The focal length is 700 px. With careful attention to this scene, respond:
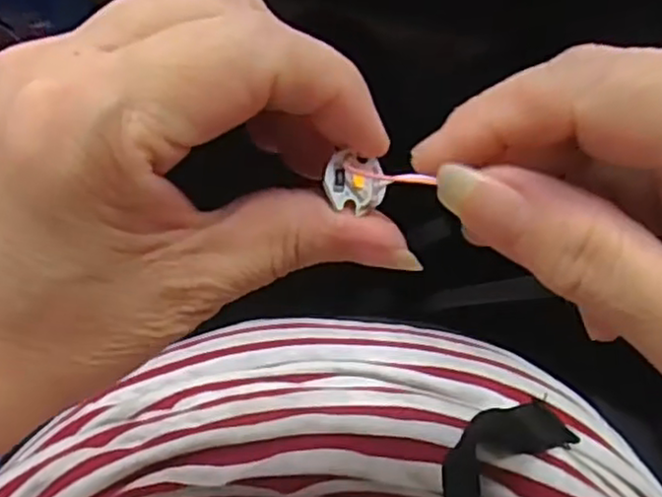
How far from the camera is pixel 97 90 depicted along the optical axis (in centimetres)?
12.0

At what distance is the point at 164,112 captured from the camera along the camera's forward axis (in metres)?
0.123

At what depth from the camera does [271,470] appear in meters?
0.242

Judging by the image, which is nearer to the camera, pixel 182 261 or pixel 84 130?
pixel 84 130

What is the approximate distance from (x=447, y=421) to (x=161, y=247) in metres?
0.155

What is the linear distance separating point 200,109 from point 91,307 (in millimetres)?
44

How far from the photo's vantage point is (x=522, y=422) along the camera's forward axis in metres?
0.277

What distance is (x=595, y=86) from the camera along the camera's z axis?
0.421 ft

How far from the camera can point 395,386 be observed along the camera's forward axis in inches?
11.00

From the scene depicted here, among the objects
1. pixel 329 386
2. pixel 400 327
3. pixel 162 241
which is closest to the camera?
pixel 162 241

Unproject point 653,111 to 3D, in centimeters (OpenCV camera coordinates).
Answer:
(5.8, -2.5, 12.6)

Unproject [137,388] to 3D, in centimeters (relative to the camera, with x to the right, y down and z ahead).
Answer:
(-8.5, 6.1, 30.6)

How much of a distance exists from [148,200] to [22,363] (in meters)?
0.041

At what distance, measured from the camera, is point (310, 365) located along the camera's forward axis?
0.955 feet

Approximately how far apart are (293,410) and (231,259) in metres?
0.124

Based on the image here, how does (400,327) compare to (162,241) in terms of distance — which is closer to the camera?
(162,241)

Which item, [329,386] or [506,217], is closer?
[506,217]

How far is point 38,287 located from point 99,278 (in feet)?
0.035

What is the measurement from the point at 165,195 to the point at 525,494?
0.183m

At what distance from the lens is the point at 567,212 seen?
13.7 cm

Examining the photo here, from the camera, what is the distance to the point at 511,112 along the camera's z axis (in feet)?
0.454

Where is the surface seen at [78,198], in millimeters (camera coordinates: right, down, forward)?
(-44, -9, 122)

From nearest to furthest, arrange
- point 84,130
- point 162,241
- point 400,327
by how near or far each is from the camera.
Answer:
point 84,130 < point 162,241 < point 400,327
